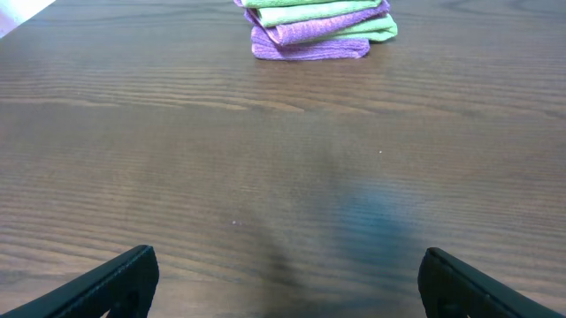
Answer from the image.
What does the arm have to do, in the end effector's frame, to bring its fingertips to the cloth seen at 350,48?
Right: 8.2 centimetres, then up: 4.0 centimetres, then forward: 31.4 centimetres

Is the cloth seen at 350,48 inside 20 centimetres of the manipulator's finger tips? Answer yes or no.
No

